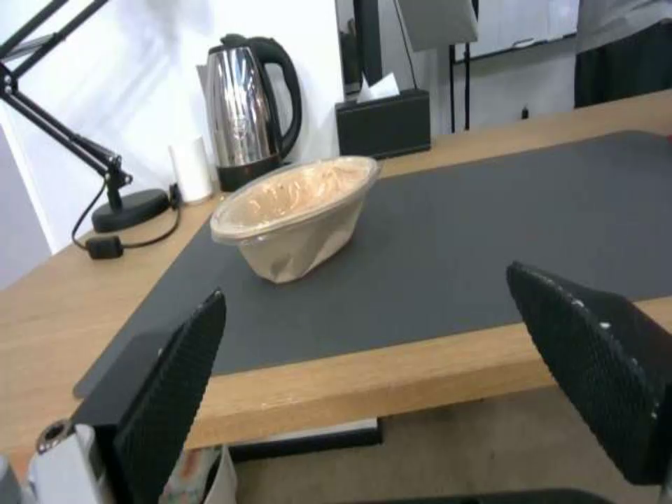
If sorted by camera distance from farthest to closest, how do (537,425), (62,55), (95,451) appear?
(537,425) > (62,55) > (95,451)

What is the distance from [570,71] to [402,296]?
305.7 centimetres

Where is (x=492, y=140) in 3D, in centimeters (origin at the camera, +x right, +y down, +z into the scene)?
(34.0, -18.7, 73.4)

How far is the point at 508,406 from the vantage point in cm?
130.5

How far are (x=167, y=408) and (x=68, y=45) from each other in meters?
1.002

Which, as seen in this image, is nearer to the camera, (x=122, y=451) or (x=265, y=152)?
(x=122, y=451)

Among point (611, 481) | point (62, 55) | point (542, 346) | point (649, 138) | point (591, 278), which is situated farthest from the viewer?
point (611, 481)

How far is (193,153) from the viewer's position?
681mm

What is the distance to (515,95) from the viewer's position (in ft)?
8.942

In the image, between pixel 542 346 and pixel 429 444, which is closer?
pixel 542 346

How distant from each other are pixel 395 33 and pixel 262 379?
3.228 meters

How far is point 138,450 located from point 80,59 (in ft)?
3.270

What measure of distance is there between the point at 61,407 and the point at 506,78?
122.24 inches

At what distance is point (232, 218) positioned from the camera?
0.360m

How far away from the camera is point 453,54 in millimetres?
2375

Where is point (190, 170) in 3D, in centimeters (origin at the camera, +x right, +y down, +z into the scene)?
(-29.6, -12.9, 68.5)

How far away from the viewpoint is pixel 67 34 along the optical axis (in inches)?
23.11

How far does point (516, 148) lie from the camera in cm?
64.6

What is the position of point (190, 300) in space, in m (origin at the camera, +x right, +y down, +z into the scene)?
(-0.162, 0.038, 0.375)

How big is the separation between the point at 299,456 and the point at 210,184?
2.893ft

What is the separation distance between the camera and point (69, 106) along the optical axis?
2.723 feet

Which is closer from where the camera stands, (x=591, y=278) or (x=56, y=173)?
(x=591, y=278)

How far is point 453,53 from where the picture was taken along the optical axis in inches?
93.54
